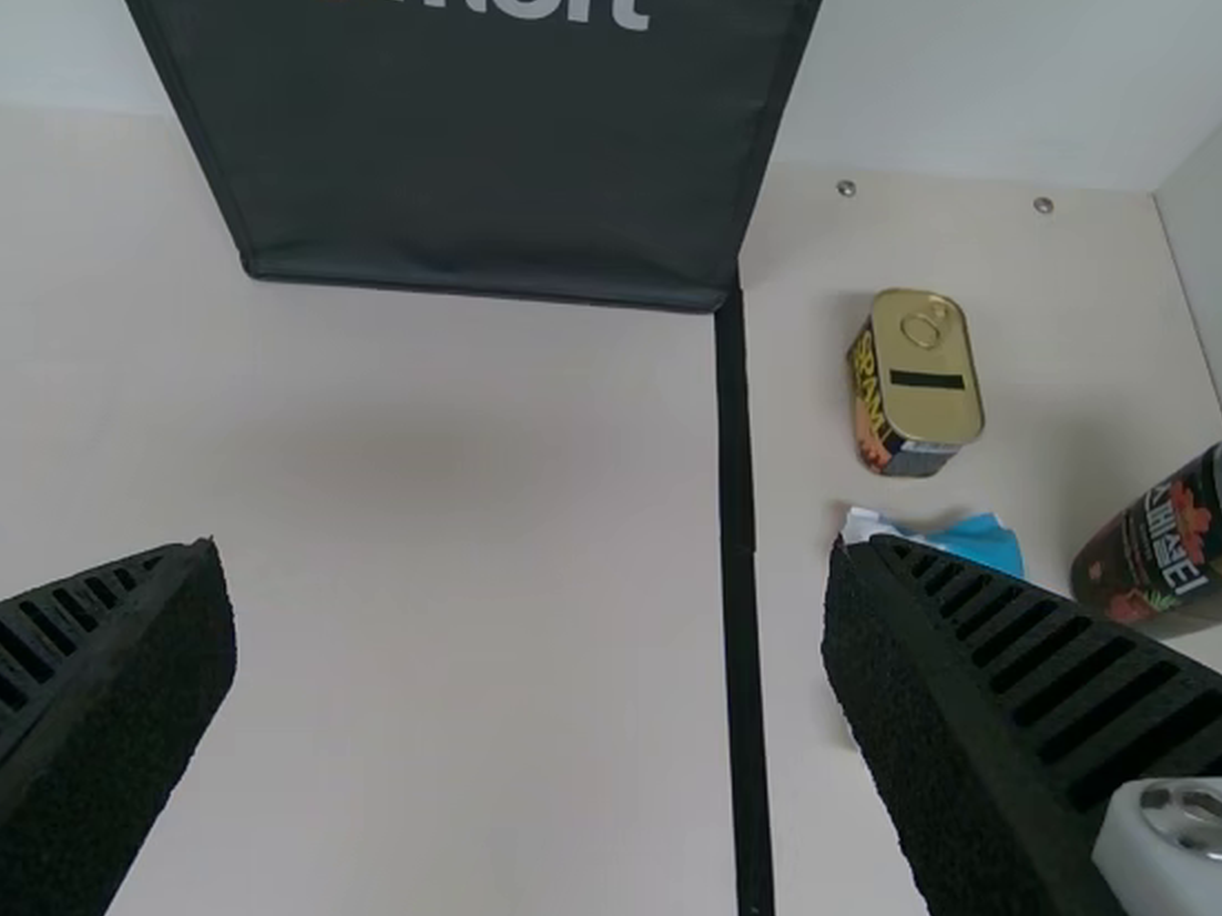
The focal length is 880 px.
Q: Starting from the centre of the picture, which direction leads away from the can seen at [912, 362], right or left?
A: Left
Q: Which side of the can seen at [912, 362], left or right in the camera view, faces away from the dark bottle seen at [1203, 553]?
A: Left
Q: In a selfie-style mirrored version of this photo, is the dark bottle seen at [1203, 553] on the left side?
A: Yes
